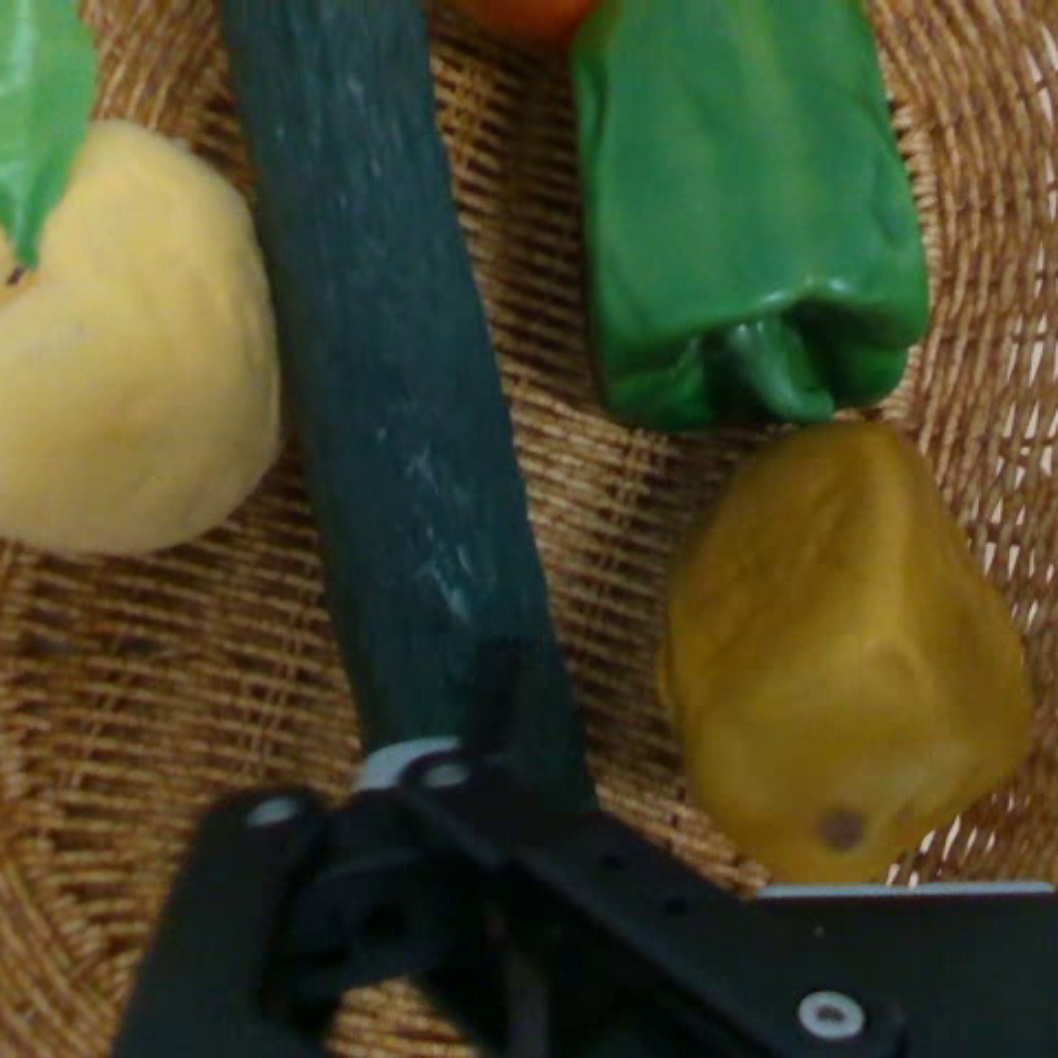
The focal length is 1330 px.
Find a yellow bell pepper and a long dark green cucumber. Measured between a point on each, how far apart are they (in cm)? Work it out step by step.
Yellow bell pepper: pixel (847, 662), depth ≈ 21.3 cm
Long dark green cucumber: pixel (380, 378), depth ≈ 22.7 cm
Gap in the image plane ≈ 9.0 cm
Depth gap = 22.7 - 21.3 = 1.4 cm
Straight-line distance = sqrt(gap in the image plane^2 + depth gap^2) = sqrt(9.0^2 + 1.4^2) = 9.1 cm
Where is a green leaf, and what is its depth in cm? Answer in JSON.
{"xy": [31, 115], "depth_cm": 22.2}
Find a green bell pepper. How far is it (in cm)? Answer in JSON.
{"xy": [743, 199], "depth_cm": 24.1}
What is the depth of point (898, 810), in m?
0.22
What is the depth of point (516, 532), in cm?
23.6
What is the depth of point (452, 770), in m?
0.14
